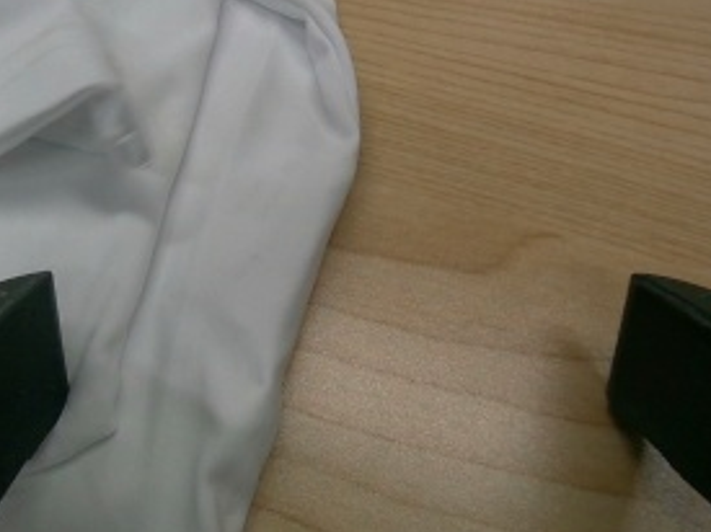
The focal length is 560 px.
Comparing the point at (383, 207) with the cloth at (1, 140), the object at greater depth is the point at (383, 207).
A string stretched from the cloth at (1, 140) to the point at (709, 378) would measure eleven centimetres.
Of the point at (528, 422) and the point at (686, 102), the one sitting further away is the point at (686, 102).
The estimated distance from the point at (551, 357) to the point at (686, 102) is seven centimetres.
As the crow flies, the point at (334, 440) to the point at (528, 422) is three centimetres.
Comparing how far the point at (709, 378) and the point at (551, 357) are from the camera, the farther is the point at (551, 357).
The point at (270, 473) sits nine centimetres from the camera.
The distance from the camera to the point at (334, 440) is ten centimetres.
